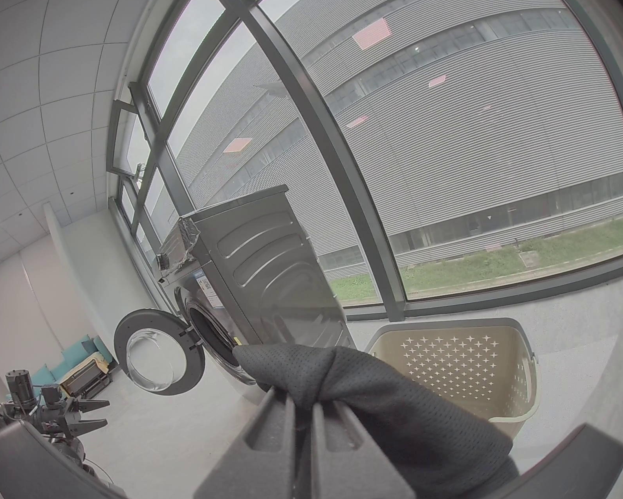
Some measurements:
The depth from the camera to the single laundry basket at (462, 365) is 0.426m.
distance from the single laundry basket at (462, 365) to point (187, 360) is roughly 1.031m
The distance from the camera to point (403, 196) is 0.884m.
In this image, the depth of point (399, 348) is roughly 0.519m.
